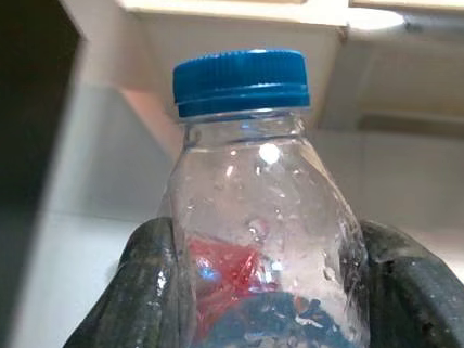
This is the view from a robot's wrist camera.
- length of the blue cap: 2.7 centimeters
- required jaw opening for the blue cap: 1.1 centimeters
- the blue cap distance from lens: 8.1 centimeters
